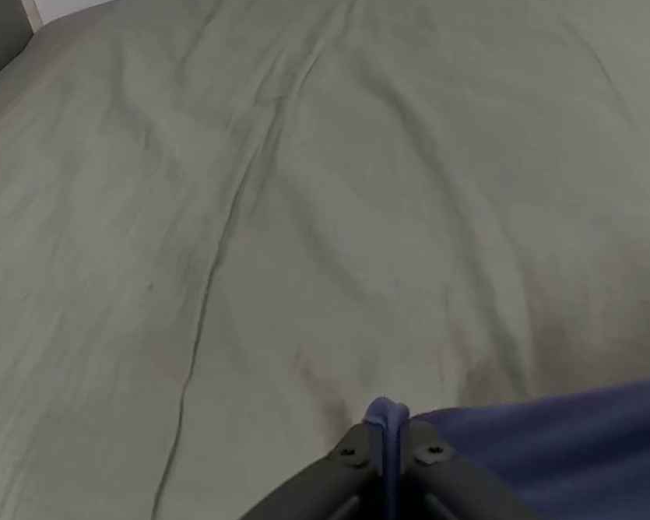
- Determine the additional camera distance of the spot at x=296, y=128 over the spot at x=360, y=247. A rough figure will do. Use a full sentence.
- From the camera, the spot at x=296, y=128 is more distant than the spot at x=360, y=247 by 8 centimeters.
- Check whether the distance from the camera to the spot at x=182, y=300 is below 10 centimeters.
- nope
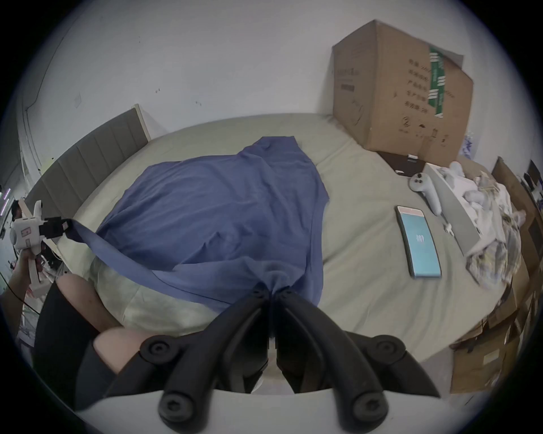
- Check whether the distance from the camera to the spot at x=248, y=127 is below 37 centimeters.
- nope
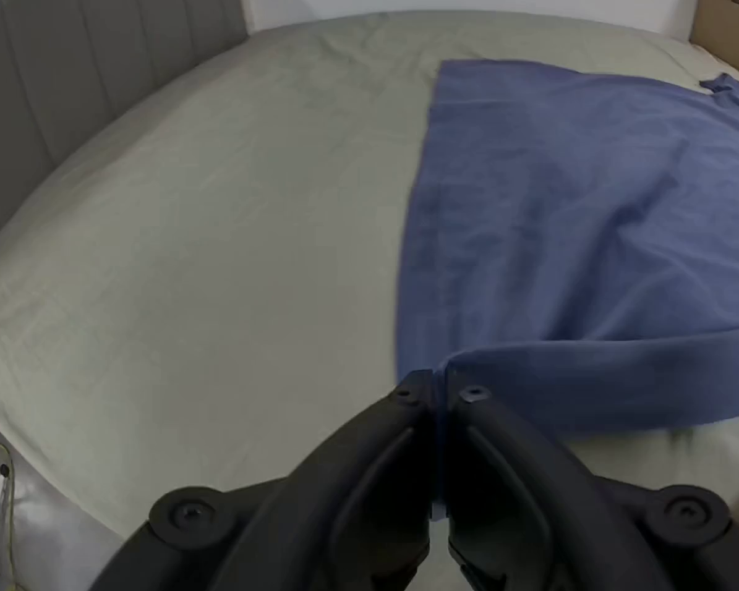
- Check whether the distance from the camera to the spot at x=261, y=461 is below 30 centimeters.
- yep
